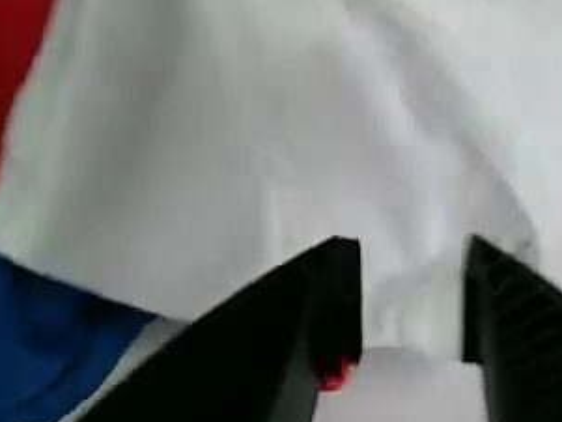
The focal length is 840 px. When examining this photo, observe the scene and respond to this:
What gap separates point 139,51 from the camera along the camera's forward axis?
23.7 cm

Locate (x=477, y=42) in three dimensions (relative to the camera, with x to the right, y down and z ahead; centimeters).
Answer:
(5.2, -4.5, 21.8)

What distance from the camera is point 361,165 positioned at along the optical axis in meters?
0.232

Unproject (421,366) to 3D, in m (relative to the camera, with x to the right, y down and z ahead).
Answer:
(0.045, 0.051, 0.275)

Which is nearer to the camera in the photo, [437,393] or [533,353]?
[533,353]

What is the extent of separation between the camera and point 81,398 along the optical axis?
11.92 inches

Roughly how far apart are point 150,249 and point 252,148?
41 mm

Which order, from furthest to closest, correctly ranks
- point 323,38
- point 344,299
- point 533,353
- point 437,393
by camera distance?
point 437,393 > point 323,38 > point 344,299 > point 533,353

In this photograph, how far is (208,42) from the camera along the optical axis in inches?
8.86

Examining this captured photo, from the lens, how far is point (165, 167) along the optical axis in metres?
0.239

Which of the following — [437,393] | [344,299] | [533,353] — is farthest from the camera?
[437,393]

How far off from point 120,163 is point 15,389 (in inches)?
3.35

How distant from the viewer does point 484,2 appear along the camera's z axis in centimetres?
21.9

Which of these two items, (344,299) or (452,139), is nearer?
(344,299)

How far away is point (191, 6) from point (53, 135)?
5.5 cm

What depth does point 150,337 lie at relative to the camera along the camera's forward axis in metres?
0.309

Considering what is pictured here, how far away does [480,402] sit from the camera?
267mm

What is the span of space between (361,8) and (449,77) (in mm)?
29

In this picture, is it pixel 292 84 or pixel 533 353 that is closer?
pixel 533 353

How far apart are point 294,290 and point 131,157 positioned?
0.419 feet

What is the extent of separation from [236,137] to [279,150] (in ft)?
0.040

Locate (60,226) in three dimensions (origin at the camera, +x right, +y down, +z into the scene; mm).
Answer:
(-60, 4, 247)

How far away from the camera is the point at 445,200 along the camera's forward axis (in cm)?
23.2
